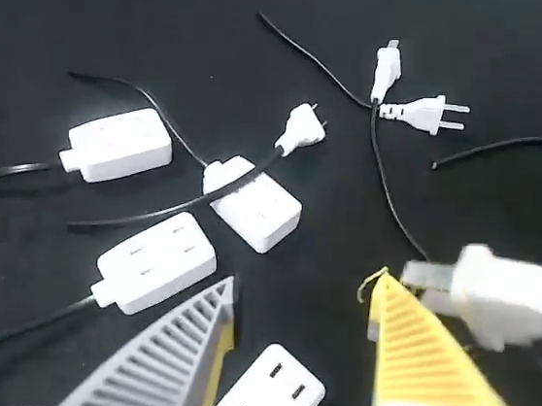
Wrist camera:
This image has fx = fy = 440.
If you stuck a marker halfway between the white socket block near x=263, y=214 and the white corded block near x=118, y=146, which side of the marker would the white socket block near x=263, y=214 be on, left or right?
Answer:
Right.
In top-left-origin pixel coordinates, is the y of the white corded block near x=118, y=146 minus the y of the white socket block near x=263, y=214 negative or positive?
Answer:
Negative.
Reading the scene left to right like a line of text, which comes first, the white corded block near x=118, y=146 or the white socket block near x=263, y=214?
Answer:
The white corded block.
